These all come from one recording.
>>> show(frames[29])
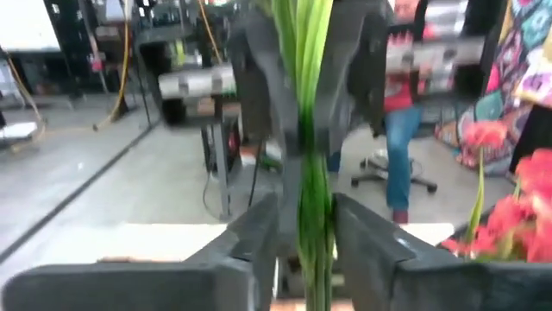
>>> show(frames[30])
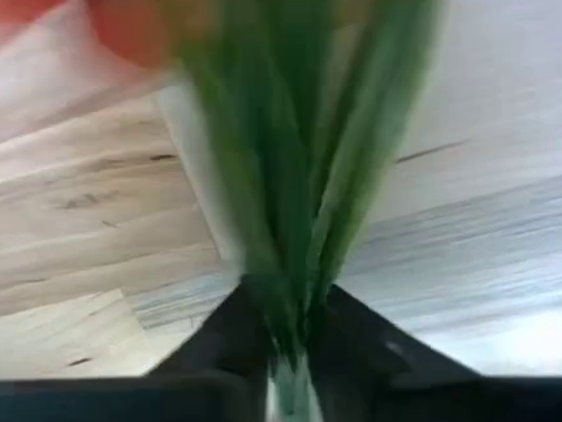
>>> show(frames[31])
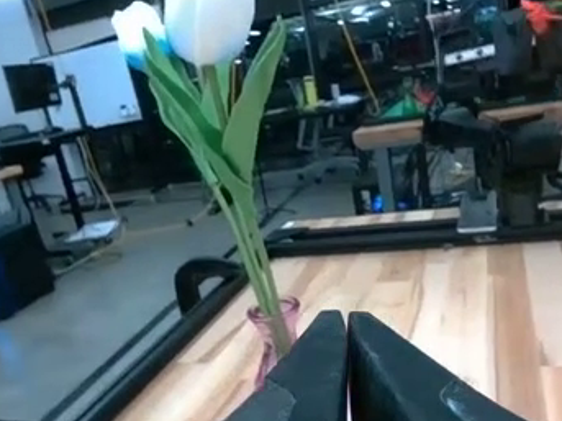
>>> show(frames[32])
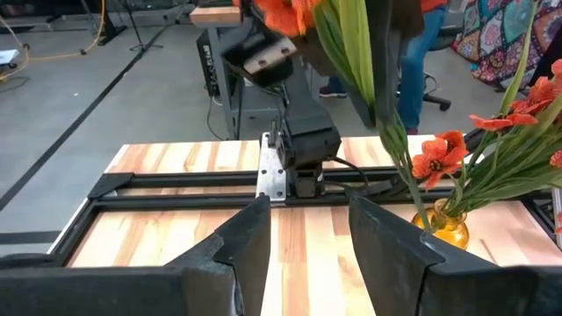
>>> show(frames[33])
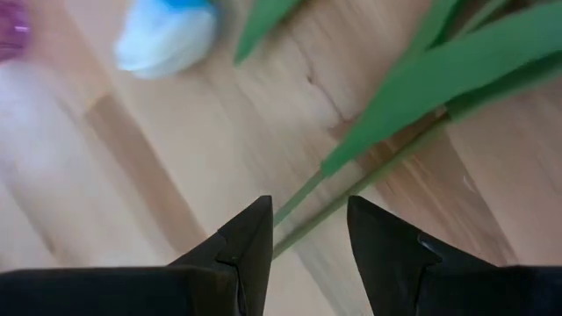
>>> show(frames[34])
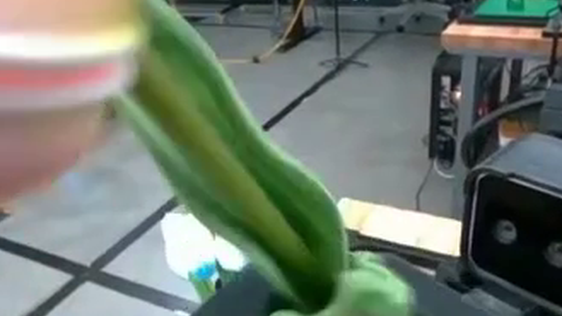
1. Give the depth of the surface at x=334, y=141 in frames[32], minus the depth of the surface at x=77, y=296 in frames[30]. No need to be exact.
0.3 m.
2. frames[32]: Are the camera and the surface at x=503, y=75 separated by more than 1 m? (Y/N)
Y.
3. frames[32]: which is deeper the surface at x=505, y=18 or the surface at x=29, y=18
The surface at x=29, y=18.
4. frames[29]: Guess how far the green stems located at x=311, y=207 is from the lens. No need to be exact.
0.1 m.
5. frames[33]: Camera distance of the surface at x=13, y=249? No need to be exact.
0.2 m.
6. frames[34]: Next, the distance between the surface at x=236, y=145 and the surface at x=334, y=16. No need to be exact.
5.2 m.
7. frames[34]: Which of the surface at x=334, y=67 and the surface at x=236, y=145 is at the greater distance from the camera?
The surface at x=334, y=67.
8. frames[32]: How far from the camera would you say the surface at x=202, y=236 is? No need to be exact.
0.4 m.
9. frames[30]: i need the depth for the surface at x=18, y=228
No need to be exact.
0.1 m.
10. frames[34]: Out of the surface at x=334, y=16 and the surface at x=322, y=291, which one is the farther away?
The surface at x=334, y=16.
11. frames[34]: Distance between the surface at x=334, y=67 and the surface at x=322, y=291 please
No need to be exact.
4.3 m.
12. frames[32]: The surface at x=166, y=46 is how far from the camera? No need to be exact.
3.5 m.
